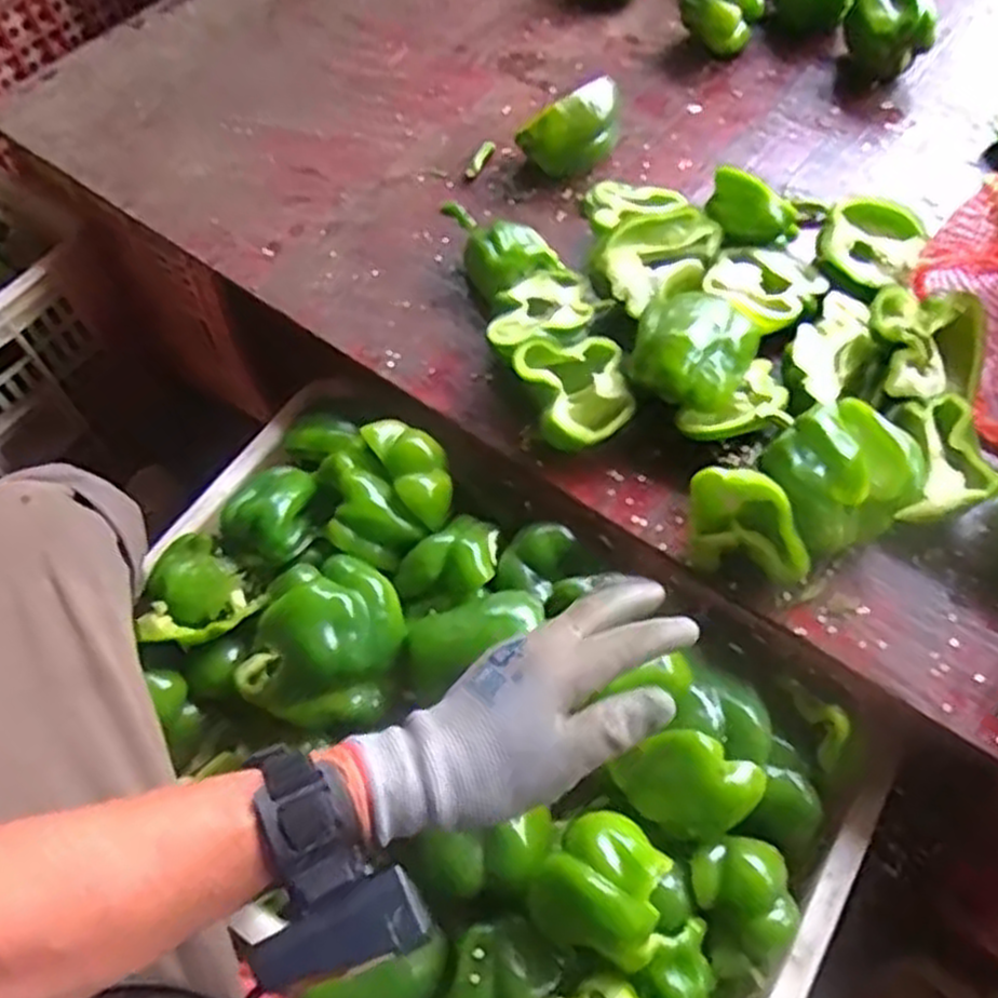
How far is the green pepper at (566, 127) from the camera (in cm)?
72.8
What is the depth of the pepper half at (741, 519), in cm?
52.5
